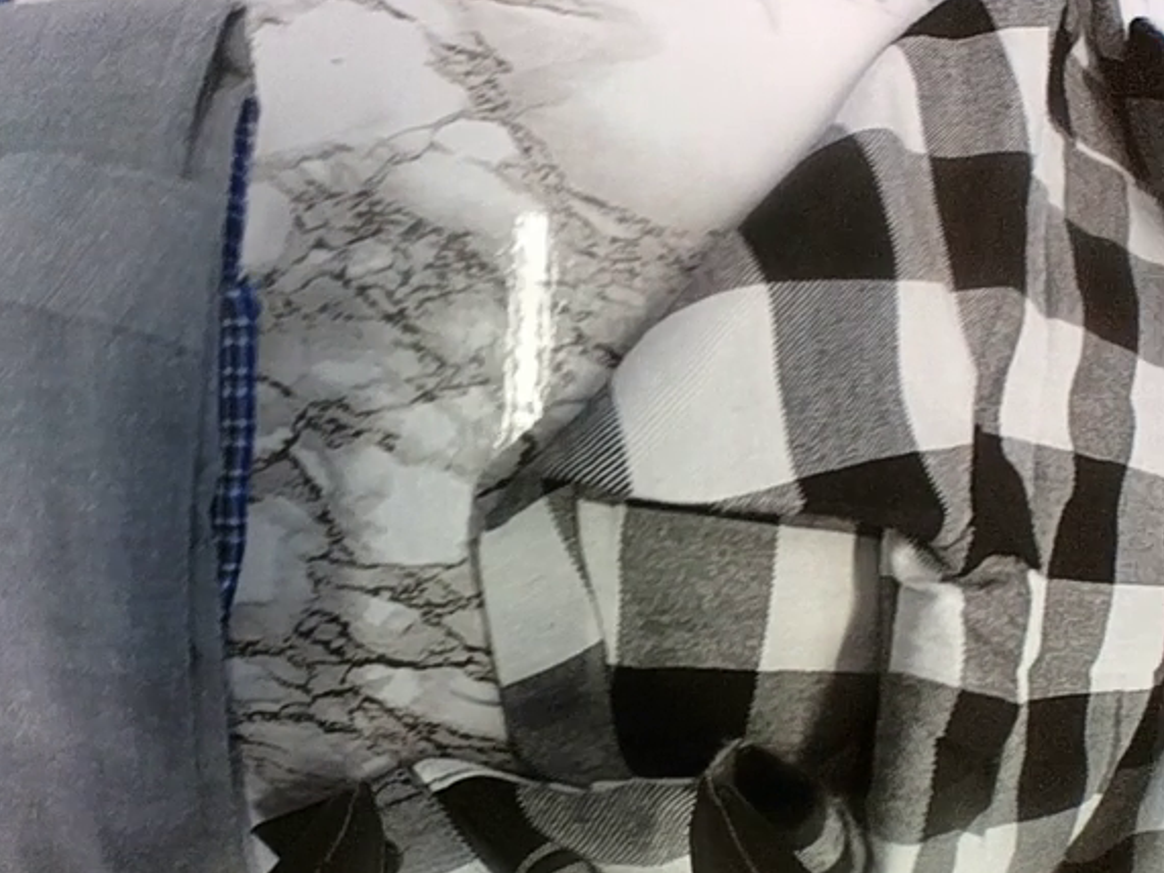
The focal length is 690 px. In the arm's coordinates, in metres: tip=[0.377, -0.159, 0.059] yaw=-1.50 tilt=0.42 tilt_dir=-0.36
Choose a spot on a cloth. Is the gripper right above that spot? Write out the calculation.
Cloth: pixel (959, 568)
Spot straight below the gripper: (495, 701)
Error right in the image ≈ 0.105 m
Error up in the image ≈ 0.025 m
Image right, in the arm's axes = (cos(yaw), sin(yaw)) = (cos(-1.50), sin(-1.50)) = (0.071, -0.997)
Image up, in the arm's axes = (-sin(yaw), cos(yaw)) = (0.997, 0.071)
Move = error right · image right + error up · image up = 0.105 · (0.071, -0.997) + 0.025 · (0.997, 0.071) = (0.032, -0.103) m
Target = tip + move = (0.377, -0.159) + (0.032, -0.103) = (0.409, -0.262) m
Length of the move = √(0.032² + (-0.103)²) = 0.108 m
Lined up (within 0.02 m)? 0.108 ≥ 0.02, so no
